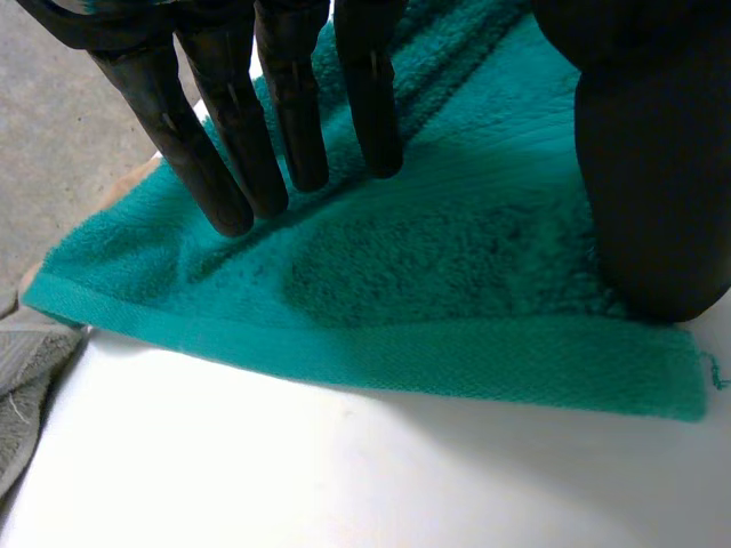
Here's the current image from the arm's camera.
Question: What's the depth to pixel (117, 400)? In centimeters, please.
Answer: about 23.3 centimeters

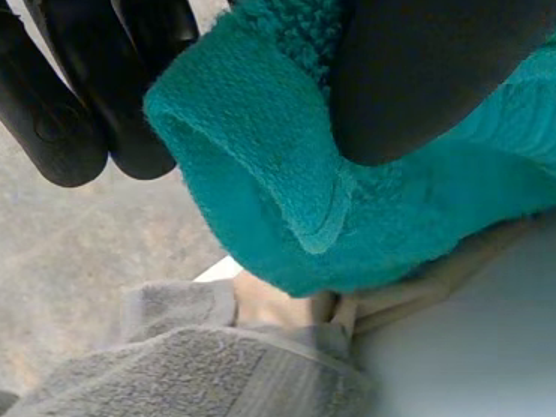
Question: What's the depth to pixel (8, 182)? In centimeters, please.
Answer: about 53.9 centimeters

